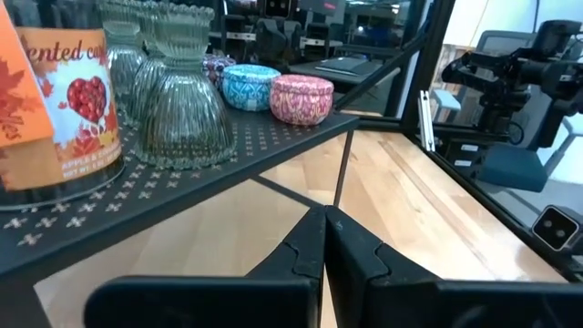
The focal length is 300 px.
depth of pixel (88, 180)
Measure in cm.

14.6 centimetres

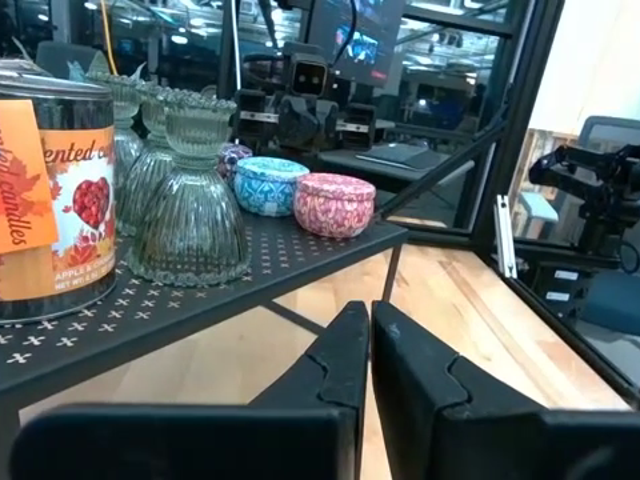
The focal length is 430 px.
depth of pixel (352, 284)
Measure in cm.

58.0 centimetres

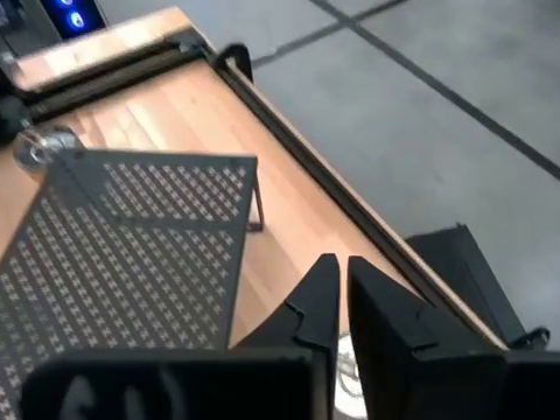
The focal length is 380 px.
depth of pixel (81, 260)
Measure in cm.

35.7 centimetres

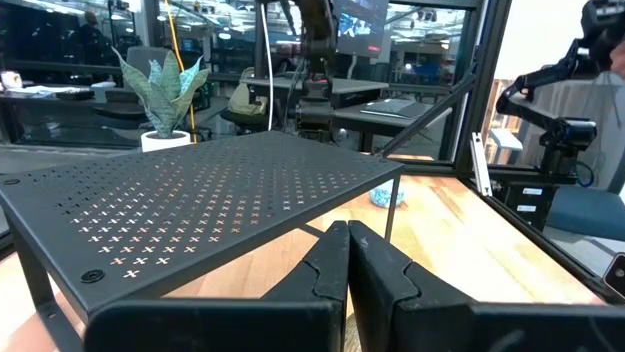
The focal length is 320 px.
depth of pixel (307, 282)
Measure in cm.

6.4 centimetres

